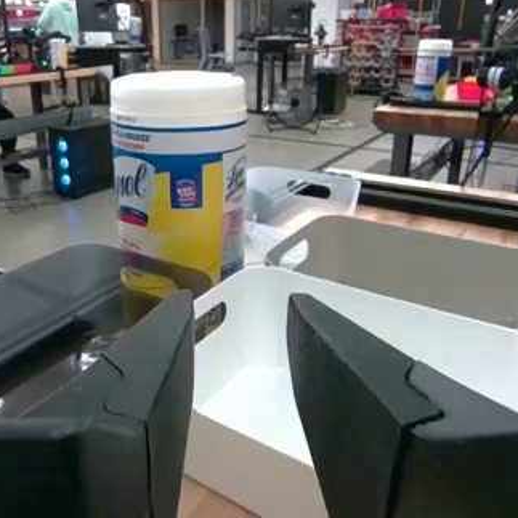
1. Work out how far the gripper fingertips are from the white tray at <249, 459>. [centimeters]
Roughly 18.1 cm.
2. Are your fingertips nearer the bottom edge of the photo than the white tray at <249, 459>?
No.
